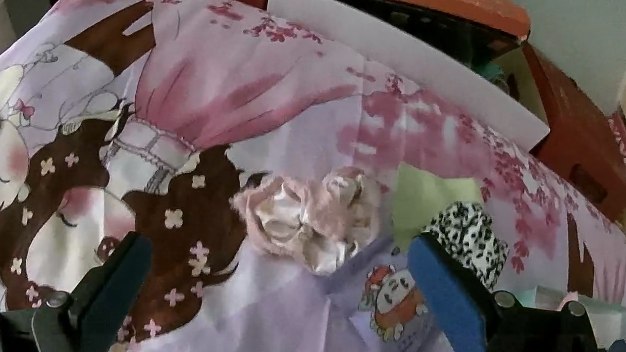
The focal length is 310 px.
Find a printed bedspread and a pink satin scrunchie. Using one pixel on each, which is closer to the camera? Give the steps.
Printed bedspread: pixel (230, 85), depth ≈ 25.4 cm
Pink satin scrunchie: pixel (309, 219), depth ≈ 16.5 cm
Compare the depths: 16.5 < 25.4
Answer: pink satin scrunchie
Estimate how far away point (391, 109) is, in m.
0.276
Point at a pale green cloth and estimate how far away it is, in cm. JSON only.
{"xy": [428, 199], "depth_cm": 22.3}
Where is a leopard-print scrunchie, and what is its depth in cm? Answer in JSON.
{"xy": [473, 238], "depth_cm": 15.9}
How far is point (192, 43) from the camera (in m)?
0.276
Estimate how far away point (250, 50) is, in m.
0.285
